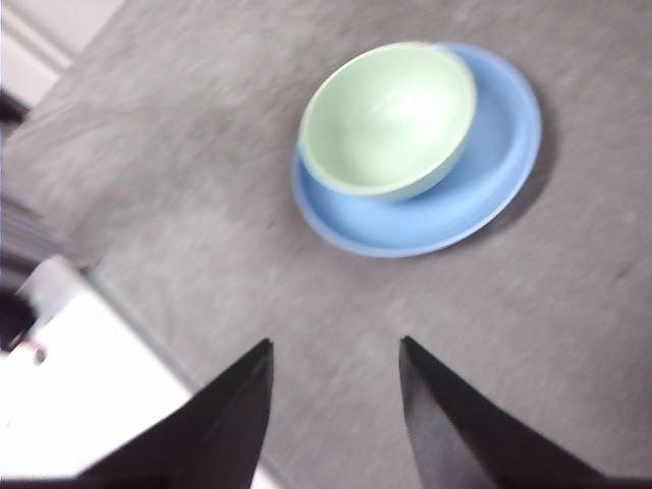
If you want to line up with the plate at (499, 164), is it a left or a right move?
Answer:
right
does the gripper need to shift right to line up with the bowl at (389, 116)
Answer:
yep
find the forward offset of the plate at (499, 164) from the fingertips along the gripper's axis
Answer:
about 24.9 cm
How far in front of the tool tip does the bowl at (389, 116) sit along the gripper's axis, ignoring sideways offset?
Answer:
about 31.6 cm
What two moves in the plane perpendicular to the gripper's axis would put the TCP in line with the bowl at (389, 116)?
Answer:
right: 4.9 cm / up: 2.9 cm
